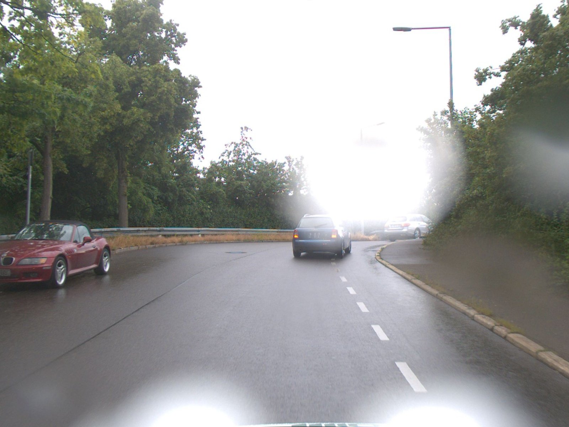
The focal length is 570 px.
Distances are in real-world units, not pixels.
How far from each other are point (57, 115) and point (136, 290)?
5.26m

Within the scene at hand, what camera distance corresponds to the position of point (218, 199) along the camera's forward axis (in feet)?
123

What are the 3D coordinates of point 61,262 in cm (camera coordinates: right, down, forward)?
(-450, 94, 1180)

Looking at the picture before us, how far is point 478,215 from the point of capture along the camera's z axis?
53.1 feet

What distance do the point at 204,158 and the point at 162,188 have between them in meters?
6.62

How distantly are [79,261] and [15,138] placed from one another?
201 inches

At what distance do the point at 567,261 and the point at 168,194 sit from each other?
984 inches

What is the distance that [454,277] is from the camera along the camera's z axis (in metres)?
12.4

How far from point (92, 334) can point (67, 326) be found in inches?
27.0

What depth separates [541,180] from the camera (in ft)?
42.4

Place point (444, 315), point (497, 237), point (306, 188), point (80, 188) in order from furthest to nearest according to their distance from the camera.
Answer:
point (306, 188) → point (80, 188) → point (497, 237) → point (444, 315)

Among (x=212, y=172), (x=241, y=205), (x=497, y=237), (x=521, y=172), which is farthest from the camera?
(x=241, y=205)

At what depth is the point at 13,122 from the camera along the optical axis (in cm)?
1695

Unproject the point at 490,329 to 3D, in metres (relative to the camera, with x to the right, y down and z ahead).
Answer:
(2.72, 1.46, 7.48)

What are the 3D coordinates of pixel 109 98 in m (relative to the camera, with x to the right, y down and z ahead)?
(-5.81, -3.64, 19.30)

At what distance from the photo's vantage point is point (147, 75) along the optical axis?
871 inches

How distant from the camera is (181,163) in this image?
113ft

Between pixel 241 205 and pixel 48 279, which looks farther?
pixel 241 205

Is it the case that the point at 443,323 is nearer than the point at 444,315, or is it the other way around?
the point at 443,323

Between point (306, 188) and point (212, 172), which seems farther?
point (306, 188)

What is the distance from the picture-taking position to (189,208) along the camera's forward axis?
33886 millimetres

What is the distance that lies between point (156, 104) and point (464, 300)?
52.3 feet

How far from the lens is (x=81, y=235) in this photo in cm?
1309
